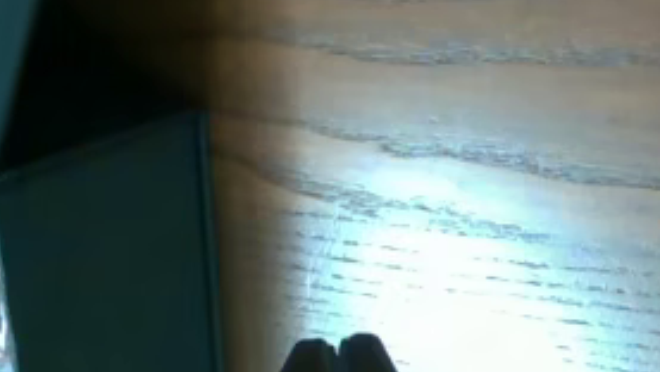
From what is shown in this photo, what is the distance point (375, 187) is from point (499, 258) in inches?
1.57

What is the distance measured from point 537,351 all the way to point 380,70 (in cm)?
8.8

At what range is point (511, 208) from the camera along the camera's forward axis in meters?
0.21

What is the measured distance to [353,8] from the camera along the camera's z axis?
20.9 cm

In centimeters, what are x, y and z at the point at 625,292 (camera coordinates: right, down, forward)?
(7.5, 2.6, 19.8)

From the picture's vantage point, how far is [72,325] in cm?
21.2

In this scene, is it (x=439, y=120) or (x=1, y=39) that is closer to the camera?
(x=1, y=39)

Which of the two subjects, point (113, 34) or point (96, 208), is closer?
point (96, 208)

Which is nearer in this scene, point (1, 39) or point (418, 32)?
point (1, 39)

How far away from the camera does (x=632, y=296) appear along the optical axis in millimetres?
198

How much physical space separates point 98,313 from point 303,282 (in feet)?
0.21

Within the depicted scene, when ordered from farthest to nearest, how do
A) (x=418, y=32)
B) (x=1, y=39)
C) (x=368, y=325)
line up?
(x=368, y=325) → (x=418, y=32) → (x=1, y=39)

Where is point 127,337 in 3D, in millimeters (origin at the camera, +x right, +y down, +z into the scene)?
(-59, 44, 231)

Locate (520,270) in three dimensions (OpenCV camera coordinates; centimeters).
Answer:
(5.1, 2.2, 21.0)

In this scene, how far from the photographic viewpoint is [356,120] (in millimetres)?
220

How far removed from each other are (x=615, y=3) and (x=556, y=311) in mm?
82

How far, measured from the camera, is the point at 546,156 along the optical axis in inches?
7.75

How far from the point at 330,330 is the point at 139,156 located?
81 millimetres

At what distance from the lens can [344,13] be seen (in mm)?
211

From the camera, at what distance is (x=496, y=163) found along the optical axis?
20.4 cm

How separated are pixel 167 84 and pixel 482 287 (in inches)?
4.61

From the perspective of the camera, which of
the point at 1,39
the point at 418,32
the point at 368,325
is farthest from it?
the point at 368,325

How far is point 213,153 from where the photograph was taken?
0.818ft
